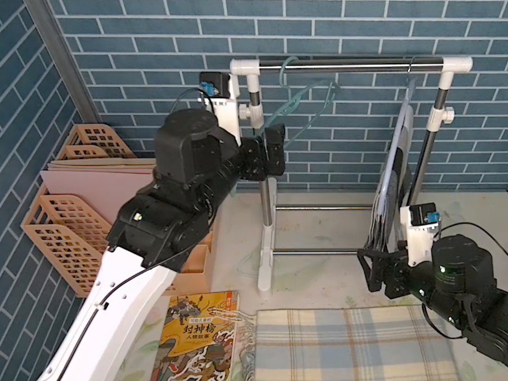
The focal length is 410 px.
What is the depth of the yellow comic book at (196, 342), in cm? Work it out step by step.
Opposite edges: (159, 339), (234, 345)
Real size: about 17.8 cm
Size in pixels = sqrt((234 - 159)^2 + (345 - 339)^2) = 75 px
Depth = focal length * real size / size in pixels = 410 * 17.8 / 75 = 97.3 cm
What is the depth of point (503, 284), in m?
1.044
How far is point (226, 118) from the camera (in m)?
0.526
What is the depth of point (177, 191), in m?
0.452
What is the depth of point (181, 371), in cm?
88.0
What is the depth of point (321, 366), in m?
0.881
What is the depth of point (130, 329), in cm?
42.2
